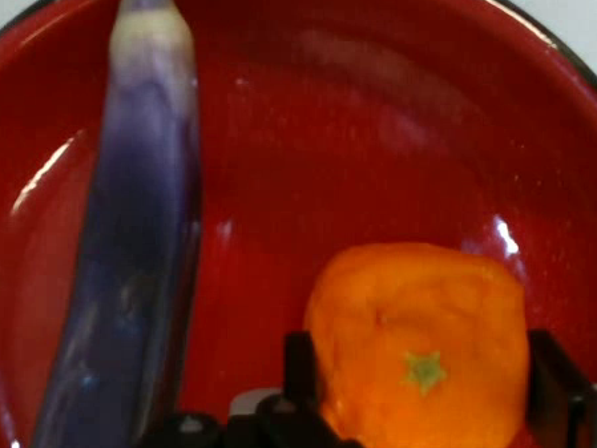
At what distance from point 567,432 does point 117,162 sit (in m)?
0.134

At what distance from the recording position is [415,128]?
25.4 cm

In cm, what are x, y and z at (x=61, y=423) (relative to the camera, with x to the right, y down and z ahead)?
(-6.9, 5.8, 23.3)

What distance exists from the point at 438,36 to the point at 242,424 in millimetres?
139

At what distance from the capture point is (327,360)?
16.8 cm

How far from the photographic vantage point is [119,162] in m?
0.220

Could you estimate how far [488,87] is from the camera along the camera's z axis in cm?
24.3

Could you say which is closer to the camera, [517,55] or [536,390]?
[536,390]

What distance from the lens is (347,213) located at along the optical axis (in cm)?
25.8

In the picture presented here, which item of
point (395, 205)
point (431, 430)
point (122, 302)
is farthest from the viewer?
point (395, 205)

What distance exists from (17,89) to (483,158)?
0.468ft

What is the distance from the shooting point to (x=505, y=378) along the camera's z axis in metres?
0.166

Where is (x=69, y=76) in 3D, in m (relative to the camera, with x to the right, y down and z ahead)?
(-0.070, -0.045, 0.244)

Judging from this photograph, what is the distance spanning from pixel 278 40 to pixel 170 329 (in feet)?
0.312

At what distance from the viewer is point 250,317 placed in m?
0.263

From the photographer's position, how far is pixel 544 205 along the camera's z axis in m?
0.249

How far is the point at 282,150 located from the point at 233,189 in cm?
2.0

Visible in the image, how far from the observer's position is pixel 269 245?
0.856 ft

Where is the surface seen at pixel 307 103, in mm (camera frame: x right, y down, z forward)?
(3, -39, 258)

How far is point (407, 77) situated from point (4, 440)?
17.9cm

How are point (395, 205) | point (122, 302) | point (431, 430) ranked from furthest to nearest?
1. point (395, 205)
2. point (122, 302)
3. point (431, 430)

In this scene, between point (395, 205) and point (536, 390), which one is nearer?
point (536, 390)
